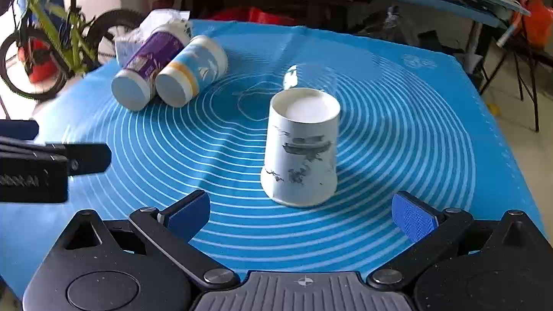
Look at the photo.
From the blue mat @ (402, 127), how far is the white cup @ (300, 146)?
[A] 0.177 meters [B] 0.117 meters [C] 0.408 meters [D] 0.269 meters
[A] 0.177 meters

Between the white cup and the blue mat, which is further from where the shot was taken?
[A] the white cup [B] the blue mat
[B] the blue mat

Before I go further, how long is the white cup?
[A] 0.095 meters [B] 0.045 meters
[A] 0.095 meters

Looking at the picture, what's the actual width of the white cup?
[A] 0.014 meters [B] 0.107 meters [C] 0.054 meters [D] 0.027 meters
[C] 0.054 meters

